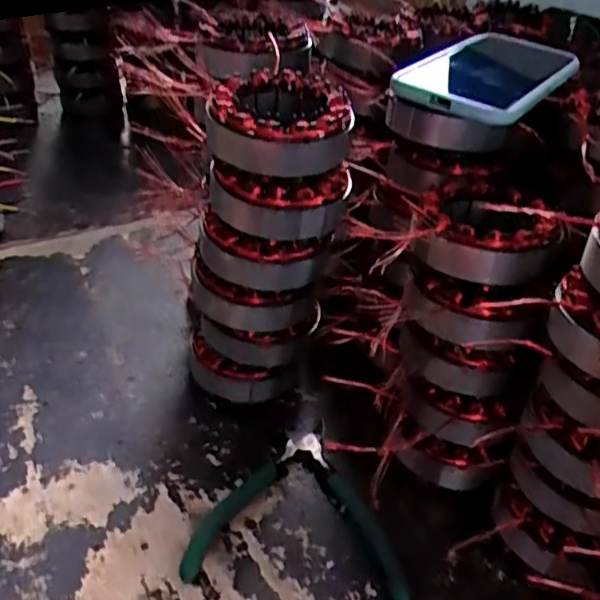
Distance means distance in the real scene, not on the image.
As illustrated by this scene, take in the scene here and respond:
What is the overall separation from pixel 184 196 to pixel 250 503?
0.26 meters

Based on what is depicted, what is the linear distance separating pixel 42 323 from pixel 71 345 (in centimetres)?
3.9

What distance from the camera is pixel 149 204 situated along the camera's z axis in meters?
0.53

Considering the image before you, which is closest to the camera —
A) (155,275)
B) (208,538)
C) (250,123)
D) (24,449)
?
(250,123)

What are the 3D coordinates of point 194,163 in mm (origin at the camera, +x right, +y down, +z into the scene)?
(-79, -101, 475)

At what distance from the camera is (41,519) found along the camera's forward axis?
15.38 inches

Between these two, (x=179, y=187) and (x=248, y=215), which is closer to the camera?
(x=248, y=215)

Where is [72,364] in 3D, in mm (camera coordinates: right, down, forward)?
(-181, 51, 507)

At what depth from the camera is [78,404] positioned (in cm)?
46.9

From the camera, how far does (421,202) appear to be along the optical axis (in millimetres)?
387

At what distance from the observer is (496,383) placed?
40.3cm

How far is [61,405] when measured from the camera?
46.8 cm

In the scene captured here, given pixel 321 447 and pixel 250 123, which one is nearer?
pixel 250 123

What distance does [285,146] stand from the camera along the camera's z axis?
36.4 centimetres

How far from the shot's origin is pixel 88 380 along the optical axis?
49.5 centimetres

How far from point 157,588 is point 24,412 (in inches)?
6.77

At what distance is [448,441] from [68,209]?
512 millimetres

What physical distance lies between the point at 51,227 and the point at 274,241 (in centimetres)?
35.6

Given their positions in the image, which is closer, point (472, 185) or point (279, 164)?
point (279, 164)

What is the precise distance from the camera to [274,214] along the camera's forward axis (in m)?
0.38

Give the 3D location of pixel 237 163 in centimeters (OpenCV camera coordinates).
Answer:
(-3.6, -7.9, 37.1)

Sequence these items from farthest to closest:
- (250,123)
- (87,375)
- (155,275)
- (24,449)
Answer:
(155,275) > (87,375) > (24,449) > (250,123)

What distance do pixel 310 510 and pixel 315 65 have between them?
0.36m
